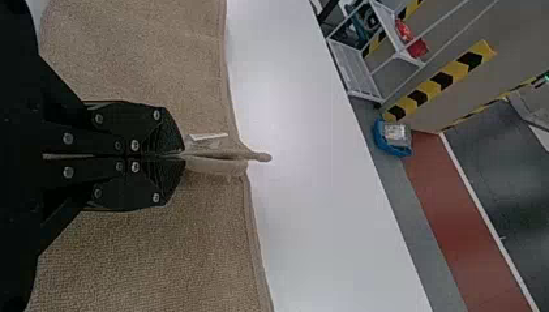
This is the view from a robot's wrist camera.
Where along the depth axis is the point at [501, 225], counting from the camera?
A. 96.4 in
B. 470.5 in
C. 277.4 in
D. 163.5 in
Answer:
A.
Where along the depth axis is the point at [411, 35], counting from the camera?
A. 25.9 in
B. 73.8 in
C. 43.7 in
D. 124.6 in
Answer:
B.
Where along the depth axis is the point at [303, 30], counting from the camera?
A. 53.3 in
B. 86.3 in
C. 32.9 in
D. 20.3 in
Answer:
D.
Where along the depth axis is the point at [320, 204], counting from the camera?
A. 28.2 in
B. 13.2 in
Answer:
B.
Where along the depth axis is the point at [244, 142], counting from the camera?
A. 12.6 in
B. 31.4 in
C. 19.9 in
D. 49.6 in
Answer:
A.
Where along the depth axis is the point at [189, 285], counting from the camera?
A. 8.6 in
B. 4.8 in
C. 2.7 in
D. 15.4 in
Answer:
A.
